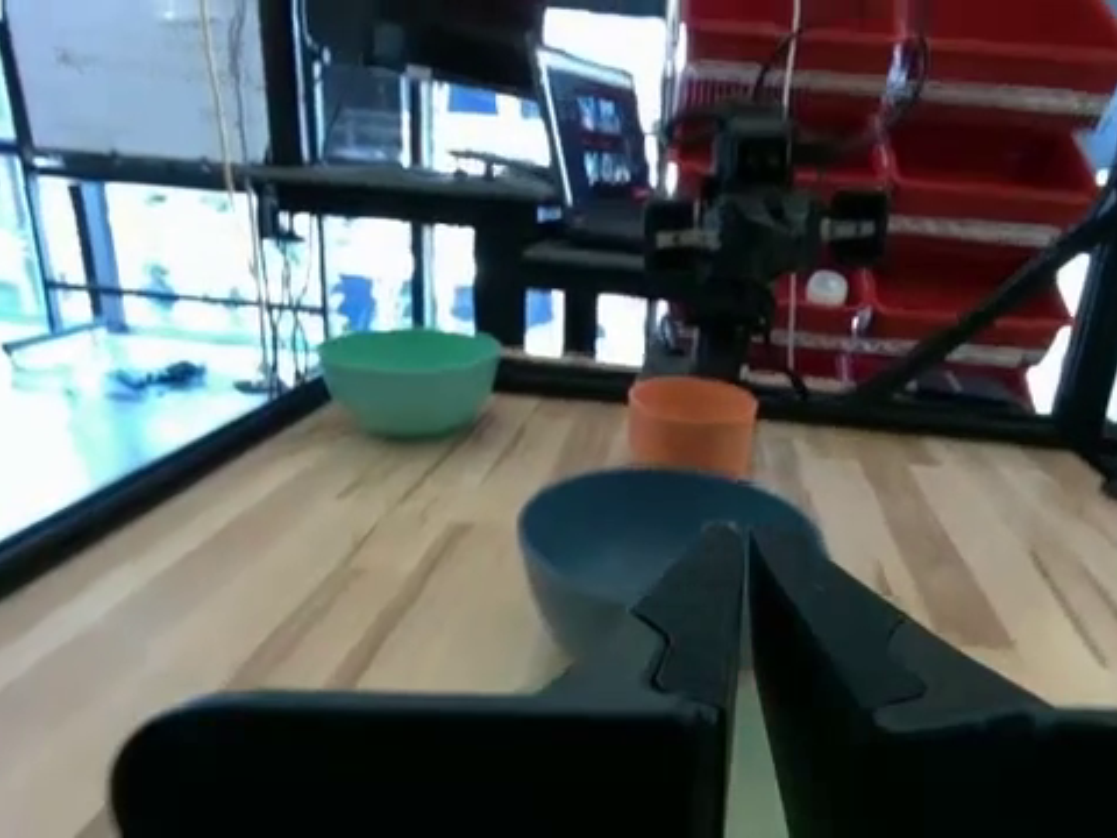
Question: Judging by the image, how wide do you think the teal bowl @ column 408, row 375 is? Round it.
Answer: That'd be about 13 centimetres.

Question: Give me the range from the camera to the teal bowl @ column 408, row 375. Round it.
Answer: The teal bowl @ column 408, row 375 sits about 60 centimetres away.

